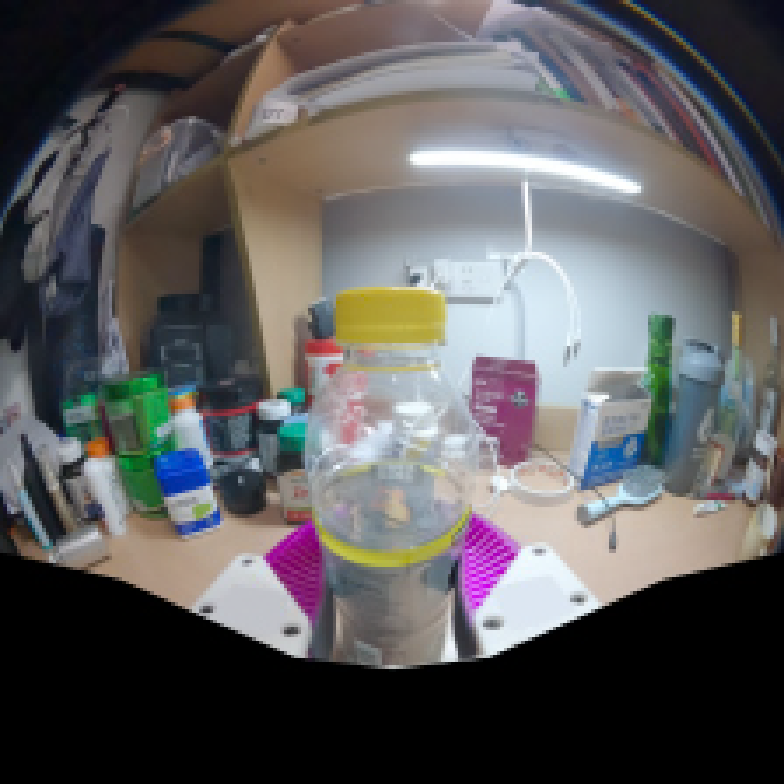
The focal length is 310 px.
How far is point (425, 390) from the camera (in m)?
0.08
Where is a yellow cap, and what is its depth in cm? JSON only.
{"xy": [362, 313], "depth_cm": 8.0}
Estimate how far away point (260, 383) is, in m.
0.45
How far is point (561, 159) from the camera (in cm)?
25.1
